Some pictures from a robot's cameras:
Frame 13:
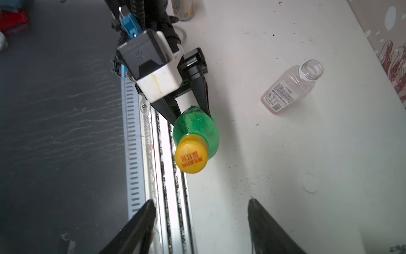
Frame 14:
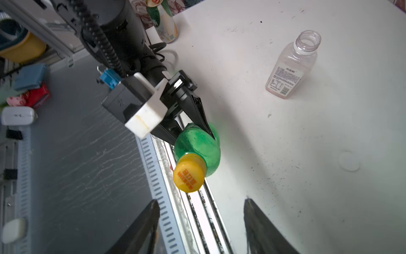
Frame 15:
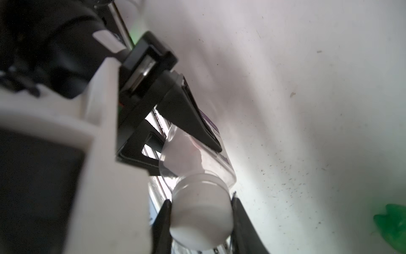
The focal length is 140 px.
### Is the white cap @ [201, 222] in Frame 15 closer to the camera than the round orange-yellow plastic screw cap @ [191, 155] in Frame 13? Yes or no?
yes

